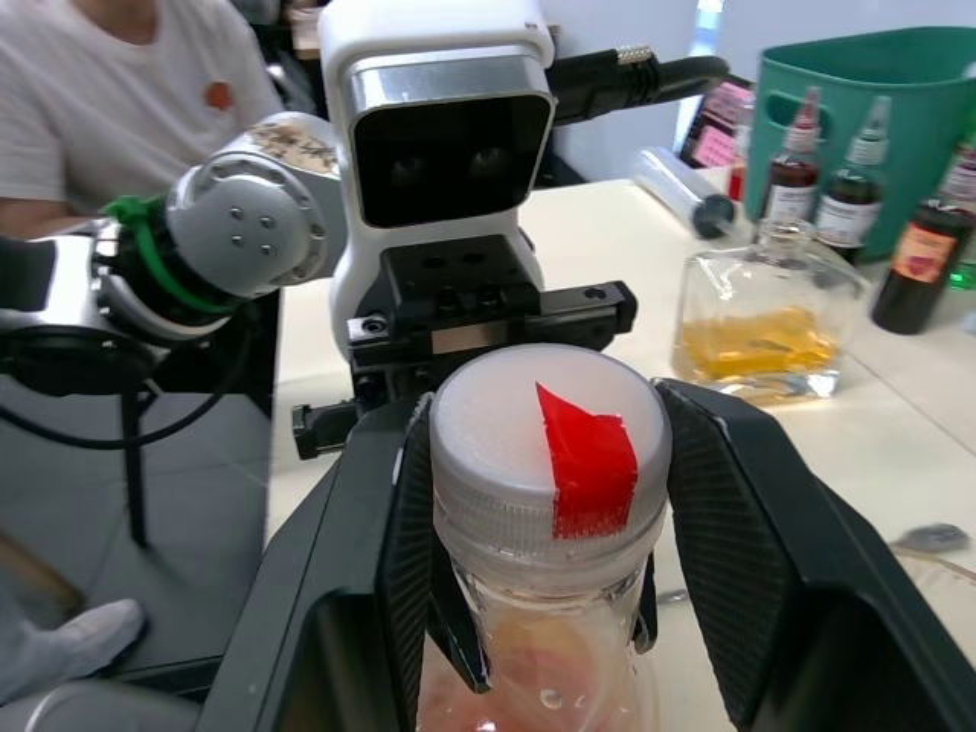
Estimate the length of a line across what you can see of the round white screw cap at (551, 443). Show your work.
Physical size ≈ 4.2 cm
Opposite edges: (551, 345), (551, 592)
Apparent size = 592 - 345 = 247 px
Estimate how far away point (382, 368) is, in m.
0.142
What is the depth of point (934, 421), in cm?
36.7
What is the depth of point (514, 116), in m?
0.114
